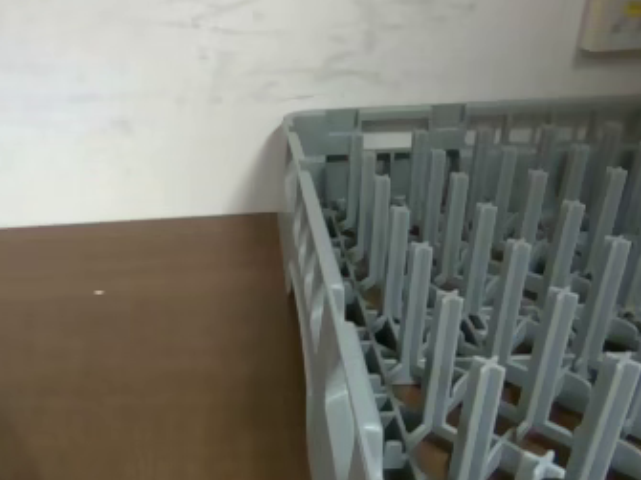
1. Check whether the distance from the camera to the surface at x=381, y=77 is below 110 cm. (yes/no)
Yes.
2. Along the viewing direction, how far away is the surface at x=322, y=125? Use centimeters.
61.4 cm.
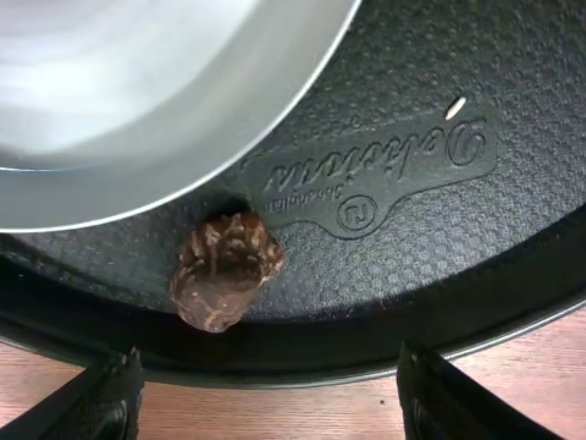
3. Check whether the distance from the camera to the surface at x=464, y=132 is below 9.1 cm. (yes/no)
No.
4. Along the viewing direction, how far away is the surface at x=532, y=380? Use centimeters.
19.7 cm.
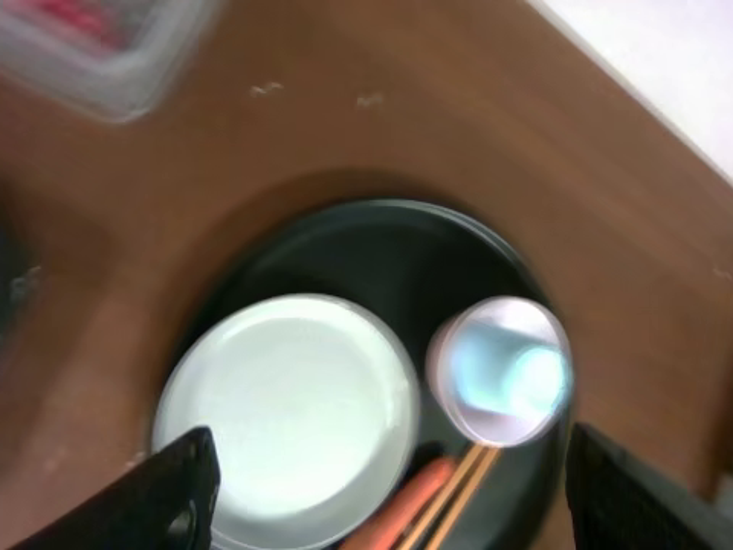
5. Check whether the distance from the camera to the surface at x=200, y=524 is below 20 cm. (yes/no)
Yes.
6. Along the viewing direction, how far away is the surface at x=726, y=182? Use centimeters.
55.9 cm.
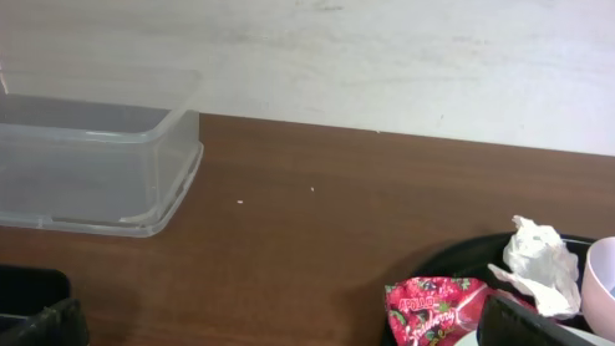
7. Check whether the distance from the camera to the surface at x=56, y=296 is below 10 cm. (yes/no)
No.
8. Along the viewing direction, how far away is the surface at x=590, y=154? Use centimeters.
62.5 cm.
